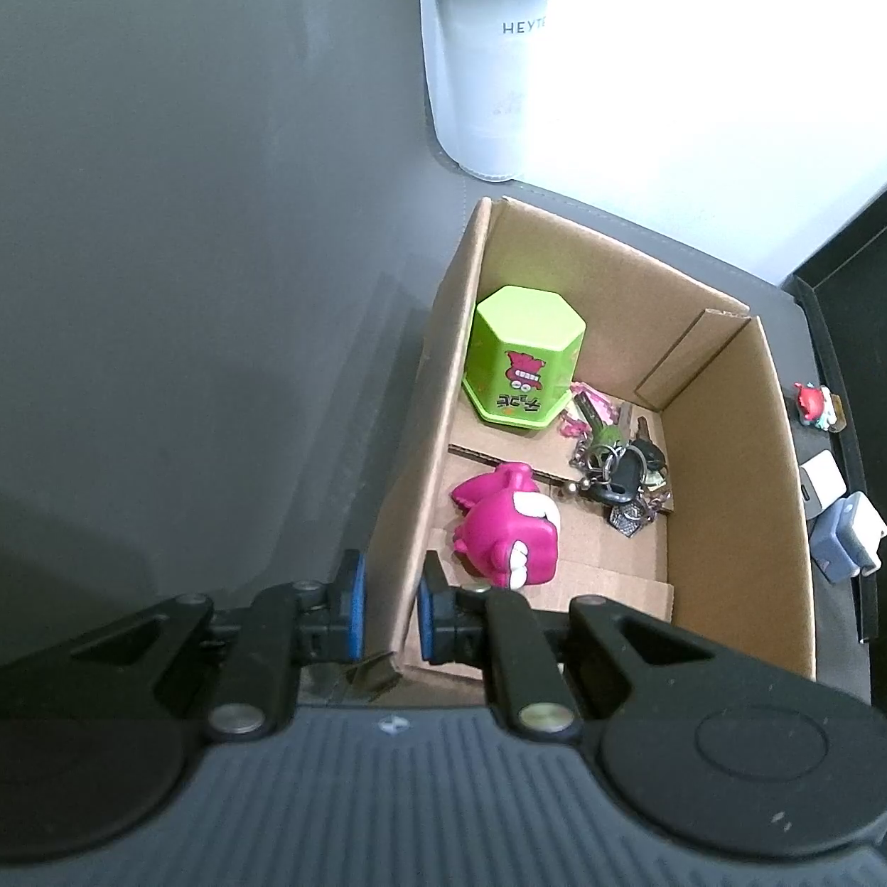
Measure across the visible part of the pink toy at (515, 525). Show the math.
Actual size ≈ 4.2 cm
Edges: (456, 528), (559, 523)
Size in pixels = √((559 - 456)² + (528 - 523)²) = 103 px
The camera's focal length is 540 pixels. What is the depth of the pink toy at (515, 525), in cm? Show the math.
Distance = focal length × actual size / size in pixels = 540 × 4.2 / 103 = 22.0 cm
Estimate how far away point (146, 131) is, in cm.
9.7
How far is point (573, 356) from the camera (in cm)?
24.5
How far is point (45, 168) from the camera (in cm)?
7.4
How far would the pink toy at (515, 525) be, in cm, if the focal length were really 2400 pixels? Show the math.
Distance = focal length × actual size / size in pixels = 2400 × 4.2 / 103 = 97.9 cm
